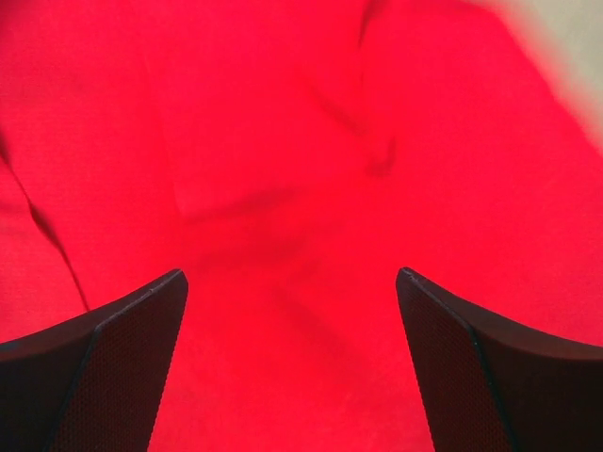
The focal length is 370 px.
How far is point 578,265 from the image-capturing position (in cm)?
25.7

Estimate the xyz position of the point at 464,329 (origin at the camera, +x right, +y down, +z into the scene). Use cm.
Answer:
(3.8, 2.4, 8.8)

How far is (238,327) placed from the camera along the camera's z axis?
279mm

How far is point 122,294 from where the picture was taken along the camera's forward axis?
0.930ft

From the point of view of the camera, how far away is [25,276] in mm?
290

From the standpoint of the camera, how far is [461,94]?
0.832 ft

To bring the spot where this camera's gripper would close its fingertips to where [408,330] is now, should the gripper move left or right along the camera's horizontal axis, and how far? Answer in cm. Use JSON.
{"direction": "right", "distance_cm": 4.5}

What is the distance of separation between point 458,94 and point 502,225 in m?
0.10

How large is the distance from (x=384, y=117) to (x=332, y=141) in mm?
40

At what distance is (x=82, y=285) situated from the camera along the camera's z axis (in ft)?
0.94

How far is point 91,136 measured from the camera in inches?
10.86

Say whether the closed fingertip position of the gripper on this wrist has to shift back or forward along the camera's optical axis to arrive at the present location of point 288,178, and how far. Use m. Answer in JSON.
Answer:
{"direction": "forward", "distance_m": 0.118}

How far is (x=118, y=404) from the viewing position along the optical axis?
96 mm

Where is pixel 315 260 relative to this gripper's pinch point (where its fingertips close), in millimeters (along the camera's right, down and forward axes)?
(14, 4, 121)

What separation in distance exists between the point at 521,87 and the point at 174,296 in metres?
0.26

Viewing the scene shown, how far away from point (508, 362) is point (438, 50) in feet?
0.79

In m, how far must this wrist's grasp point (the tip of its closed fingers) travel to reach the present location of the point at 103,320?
0.07

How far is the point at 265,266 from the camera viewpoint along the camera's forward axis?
274 mm

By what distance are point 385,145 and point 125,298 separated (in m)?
0.20

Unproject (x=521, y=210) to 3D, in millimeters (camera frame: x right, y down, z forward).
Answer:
(152, -12, 257)

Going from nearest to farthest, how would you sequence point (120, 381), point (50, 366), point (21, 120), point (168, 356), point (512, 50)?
point (50, 366), point (120, 381), point (168, 356), point (512, 50), point (21, 120)

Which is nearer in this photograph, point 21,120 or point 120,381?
point 120,381

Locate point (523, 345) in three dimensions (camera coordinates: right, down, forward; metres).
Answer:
(0.044, 0.023, 0.073)

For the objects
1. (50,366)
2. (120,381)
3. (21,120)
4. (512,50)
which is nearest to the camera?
(50,366)
